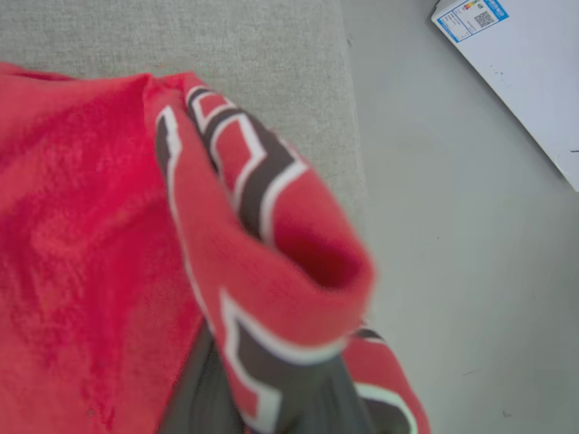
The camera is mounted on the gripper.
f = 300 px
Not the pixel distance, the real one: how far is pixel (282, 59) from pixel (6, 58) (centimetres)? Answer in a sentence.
The distance is about 12.6 cm.

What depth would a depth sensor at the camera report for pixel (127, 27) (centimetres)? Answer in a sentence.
That's 12.3 cm.

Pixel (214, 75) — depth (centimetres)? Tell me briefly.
14.2 cm.

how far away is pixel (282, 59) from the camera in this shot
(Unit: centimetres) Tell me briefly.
Estimated at 16.0 cm.

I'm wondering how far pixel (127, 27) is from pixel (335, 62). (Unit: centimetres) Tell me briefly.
Looks like 11.3 cm.

